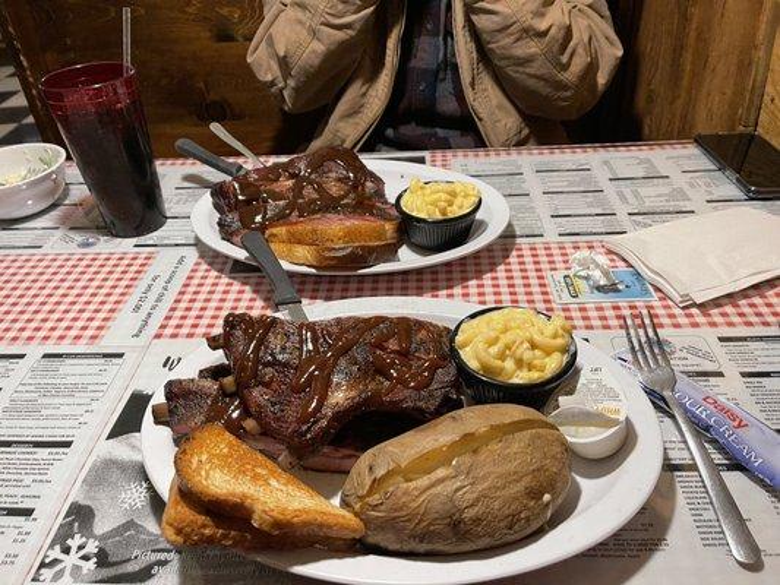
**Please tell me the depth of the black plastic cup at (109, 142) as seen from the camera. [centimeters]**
81.1 cm.

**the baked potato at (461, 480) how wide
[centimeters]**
7.1 cm.

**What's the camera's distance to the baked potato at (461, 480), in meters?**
0.514 m.

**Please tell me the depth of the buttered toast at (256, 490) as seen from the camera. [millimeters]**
527 mm.

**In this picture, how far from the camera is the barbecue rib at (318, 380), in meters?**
0.593 m.

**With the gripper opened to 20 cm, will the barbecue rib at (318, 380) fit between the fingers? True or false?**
True.

